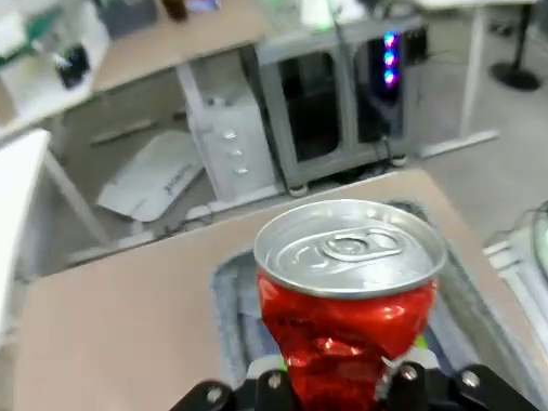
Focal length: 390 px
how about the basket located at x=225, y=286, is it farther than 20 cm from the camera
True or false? True.
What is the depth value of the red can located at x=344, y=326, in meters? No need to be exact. 0.09 m.
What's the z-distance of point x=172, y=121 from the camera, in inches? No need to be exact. 90 in.
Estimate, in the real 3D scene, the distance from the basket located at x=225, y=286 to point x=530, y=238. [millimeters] 499 mm.
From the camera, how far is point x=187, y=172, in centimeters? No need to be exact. 187 cm.
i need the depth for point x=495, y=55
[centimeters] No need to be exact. 229 cm.
